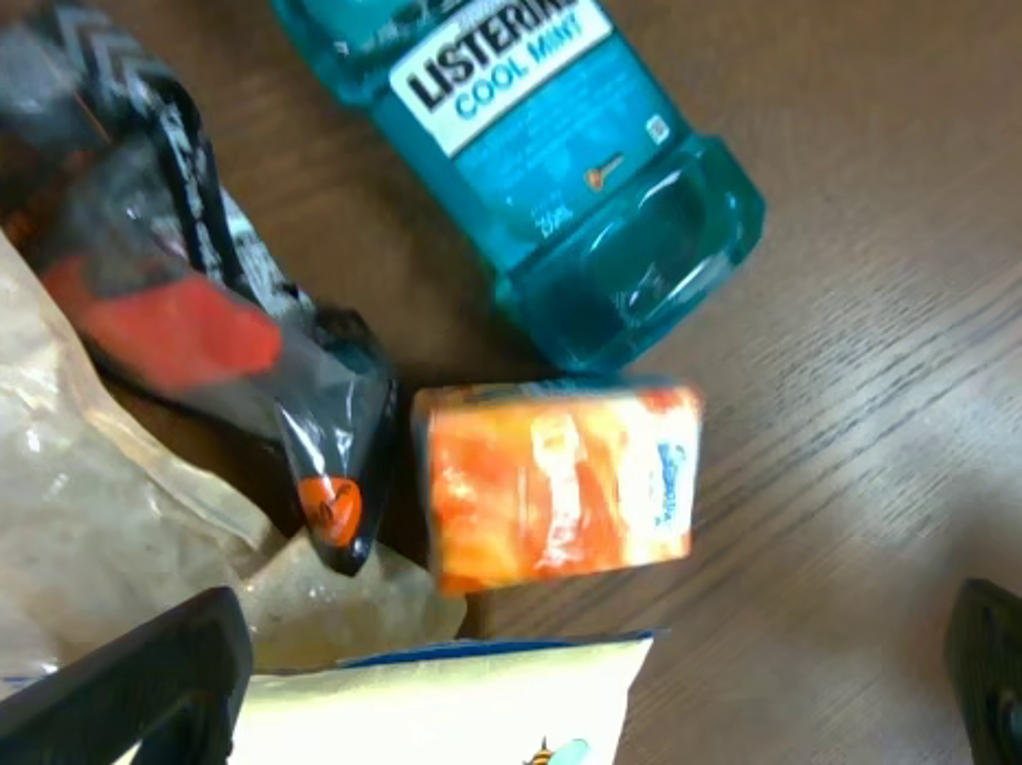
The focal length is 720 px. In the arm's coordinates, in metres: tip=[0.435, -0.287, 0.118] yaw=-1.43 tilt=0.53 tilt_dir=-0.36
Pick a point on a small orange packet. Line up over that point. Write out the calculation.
Small orange packet: pixel (560, 459)
Where the gripper would land: (498, 499)
Gap right in the picture: about 0.017 m
Gap up in the picture: about 0.010 m
Picture right, in the arm's axes = (cos(yaw), sin(yaw)) = (cos(-1.43), sin(-1.43)) = (0.140, -0.990)
Picture up, in the arm's axes = (-sin(yaw), cos(yaw)) = (0.990, 0.140)
Move = gap right * picture right + gap up * picture up = 0.017 * (0.140, -0.990) + 0.010 * (0.990, 0.140) = (0.012, -0.015) m
Goal = tip + move = (0.435, -0.287) + (0.012, -0.015) = (0.447, -0.302) m
Distance to move = sqrt(0.012^2 + (-0.015)^2) = 0.019 m
Lined up to begin with (within 0.02 m)? 0.019 < 0.02, so yes
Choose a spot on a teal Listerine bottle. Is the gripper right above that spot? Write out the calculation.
Teal Listerine bottle: pixel (604, 202)
Where the gripper would land: (498, 499)
Gap right in the picture: about 0.025 m
Gap up in the picture: about 0.077 m
Picture right, in the arm's axes = (cos(yaw), sin(yaw)) = (cos(-1.43), sin(-1.43)) = (0.140, -0.990)
Picture up, in the arm's axes = (-sin(yaw), cos(yaw)) = (0.990, 0.140)
Move = gap right * picture right + gap up * picture up = 0.025 * (0.140, -0.990) + 0.077 * (0.990, 0.140) = (0.080, -0.014) m
Goal = tip + move = (0.435, -0.287) + (0.080, -0.014) = (0.515, -0.301) m
Distance to move = sqrt(0.080^2 + (-0.014)^2) = 0.081 m
Lined up (within 0.02 m)? 0.081 >= 0.02, so no
